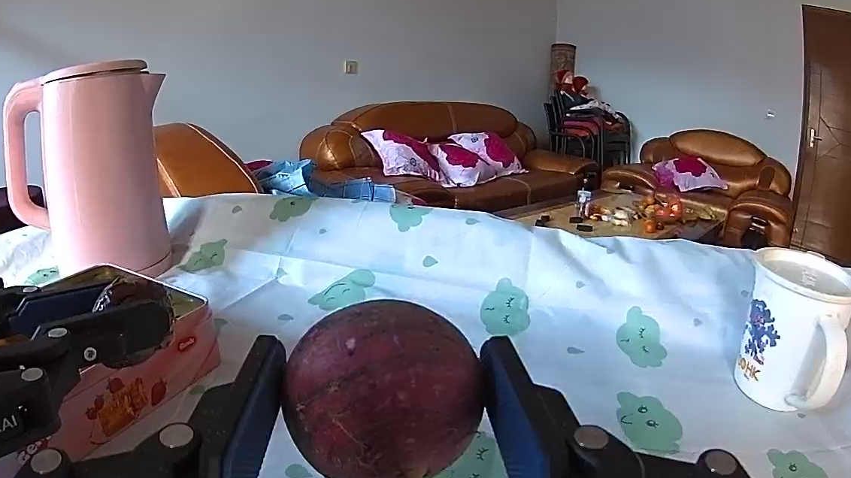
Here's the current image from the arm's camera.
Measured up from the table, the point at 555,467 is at 124 mm.
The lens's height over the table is 184 mm.
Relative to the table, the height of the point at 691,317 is 17 mm.
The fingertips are 111 mm off the table.
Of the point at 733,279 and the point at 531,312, the point at 733,279 is higher.
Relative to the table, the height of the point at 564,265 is 36 mm.
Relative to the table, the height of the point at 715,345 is 0 mm.
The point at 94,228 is 61 mm above the table.
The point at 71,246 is 41 mm above the table.
